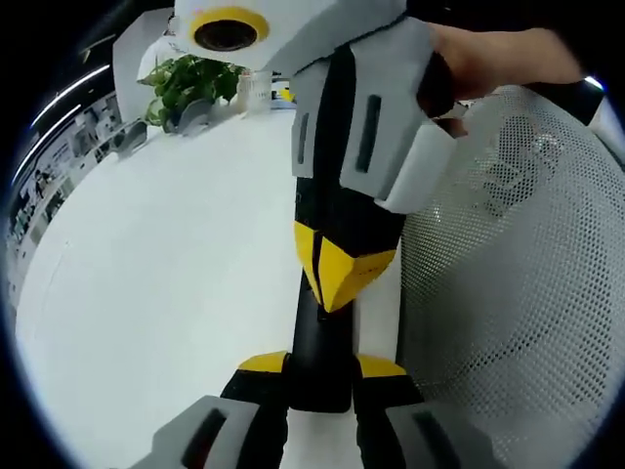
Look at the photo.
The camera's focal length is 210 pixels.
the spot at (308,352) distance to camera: 10 centimetres
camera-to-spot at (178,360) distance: 11 centimetres
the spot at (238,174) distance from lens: 25 centimetres
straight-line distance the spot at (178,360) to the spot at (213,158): 30 centimetres
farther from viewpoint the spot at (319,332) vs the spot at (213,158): the spot at (213,158)
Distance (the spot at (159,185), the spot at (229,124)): 26 centimetres
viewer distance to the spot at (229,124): 40 centimetres
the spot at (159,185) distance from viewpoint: 24 centimetres
